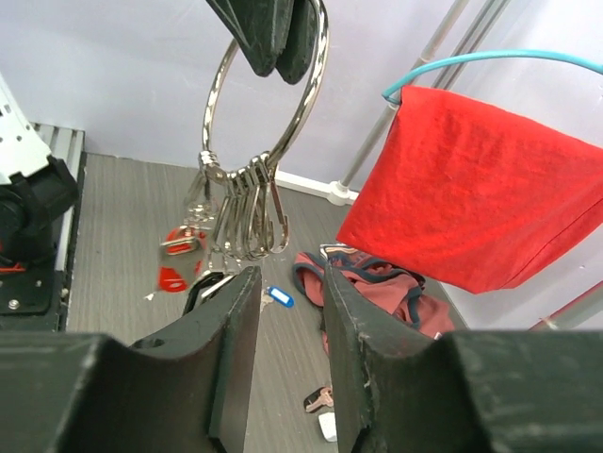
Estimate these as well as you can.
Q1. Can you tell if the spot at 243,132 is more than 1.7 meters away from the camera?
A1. No

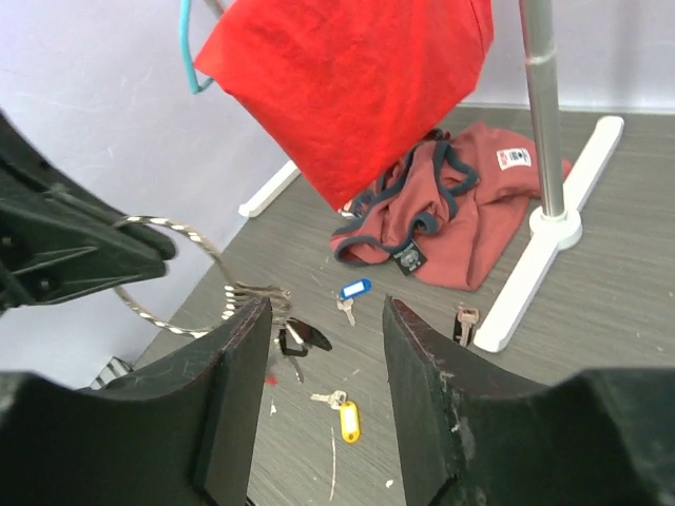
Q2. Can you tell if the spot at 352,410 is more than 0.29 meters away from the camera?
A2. Yes

